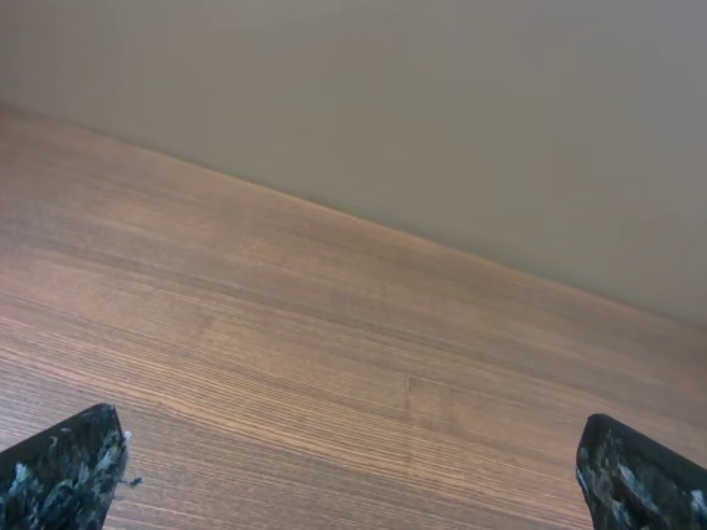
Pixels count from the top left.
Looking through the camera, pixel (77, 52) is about 57 cm away.
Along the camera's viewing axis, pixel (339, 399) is 34 cm out.
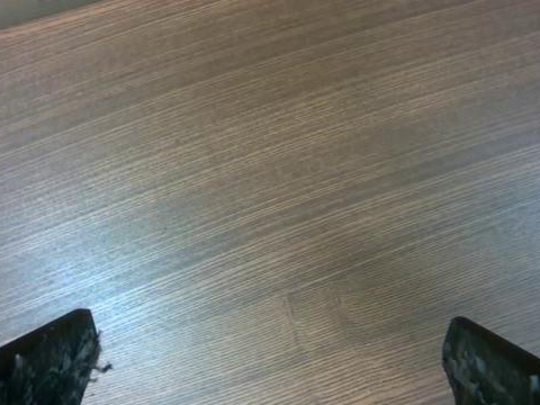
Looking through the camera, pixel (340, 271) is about 27 cm away.
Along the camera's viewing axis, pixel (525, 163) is 29 cm out.
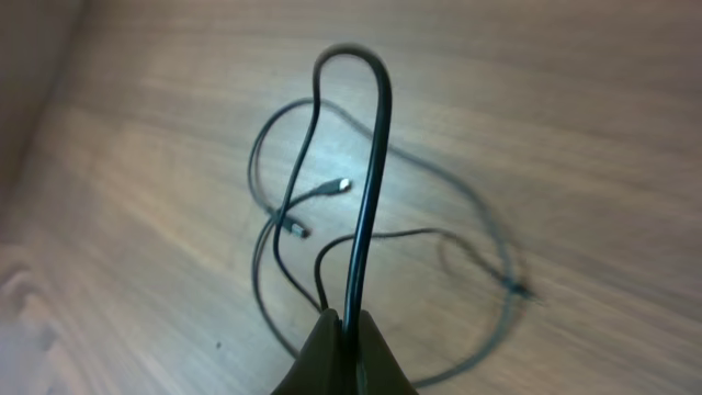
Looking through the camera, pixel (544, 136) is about 27 cm away.
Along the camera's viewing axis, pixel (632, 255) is 23 cm out.
